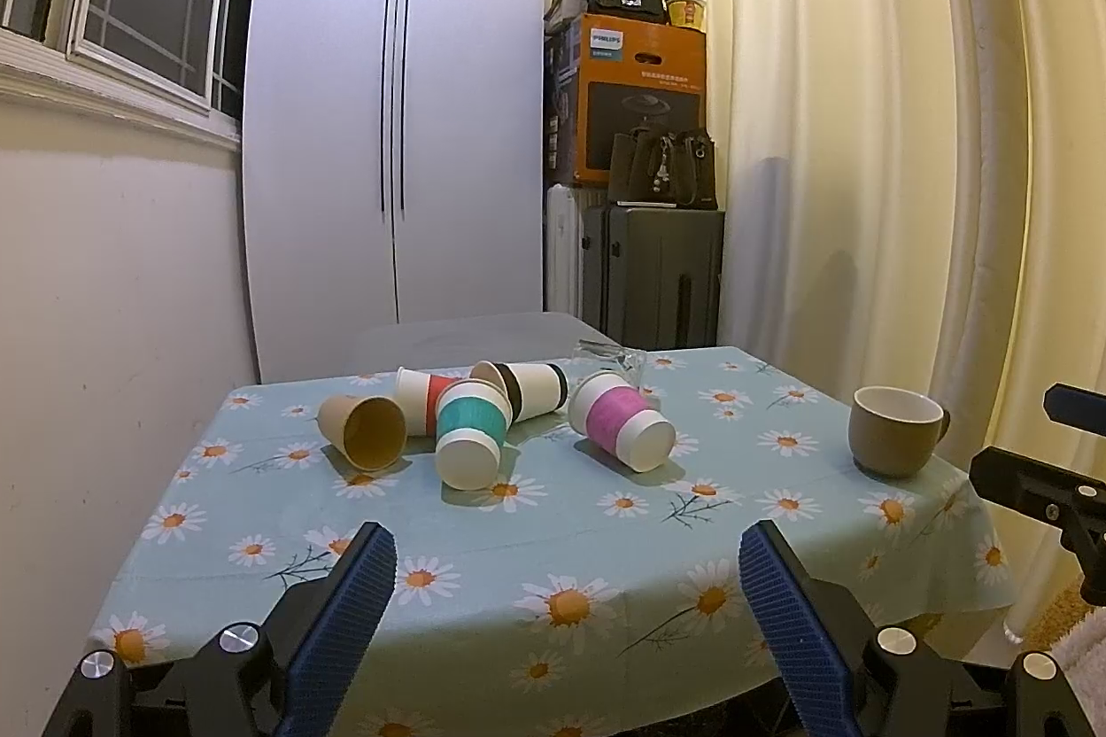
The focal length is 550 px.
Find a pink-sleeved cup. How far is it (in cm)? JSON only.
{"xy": [622, 421], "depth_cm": 48.7}
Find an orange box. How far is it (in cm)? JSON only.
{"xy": [631, 97], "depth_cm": 143.9}
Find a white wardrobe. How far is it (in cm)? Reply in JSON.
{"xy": [397, 97], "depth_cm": 149.2}
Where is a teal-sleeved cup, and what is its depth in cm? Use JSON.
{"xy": [469, 436], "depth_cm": 44.3}
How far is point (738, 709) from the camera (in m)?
0.580
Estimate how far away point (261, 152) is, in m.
1.407
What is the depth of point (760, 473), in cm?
49.1
